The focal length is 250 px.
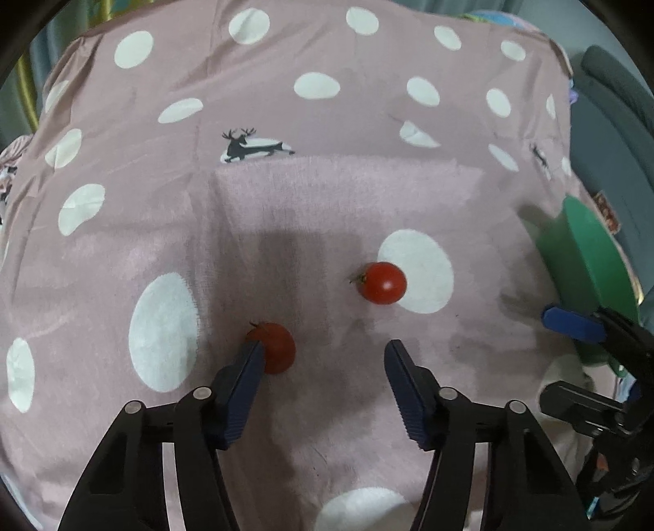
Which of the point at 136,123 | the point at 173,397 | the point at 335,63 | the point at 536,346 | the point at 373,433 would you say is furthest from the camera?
the point at 335,63

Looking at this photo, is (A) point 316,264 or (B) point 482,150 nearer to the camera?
(A) point 316,264

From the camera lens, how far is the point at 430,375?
0.086 metres

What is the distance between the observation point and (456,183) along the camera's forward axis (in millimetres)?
213

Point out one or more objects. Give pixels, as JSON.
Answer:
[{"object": "grey sofa", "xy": [613, 114]}, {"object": "green bowl", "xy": [589, 262]}]

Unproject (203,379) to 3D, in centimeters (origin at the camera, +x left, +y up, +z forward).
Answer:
(6.0, -4.9, 10.7)

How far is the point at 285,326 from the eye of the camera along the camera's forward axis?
5.97 inches

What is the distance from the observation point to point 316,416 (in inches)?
5.16

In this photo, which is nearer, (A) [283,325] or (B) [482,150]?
(A) [283,325]

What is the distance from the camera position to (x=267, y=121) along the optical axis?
0.250m

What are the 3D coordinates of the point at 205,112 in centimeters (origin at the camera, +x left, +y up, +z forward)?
(15.7, 21.9, 25.1)

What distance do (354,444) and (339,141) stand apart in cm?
27.1

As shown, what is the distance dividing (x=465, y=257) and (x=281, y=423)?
0.624ft

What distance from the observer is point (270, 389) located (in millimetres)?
133

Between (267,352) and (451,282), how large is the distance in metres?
0.147

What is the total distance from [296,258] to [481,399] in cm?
17.0

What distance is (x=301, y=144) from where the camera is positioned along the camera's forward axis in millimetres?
230

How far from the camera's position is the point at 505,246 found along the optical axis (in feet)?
0.621
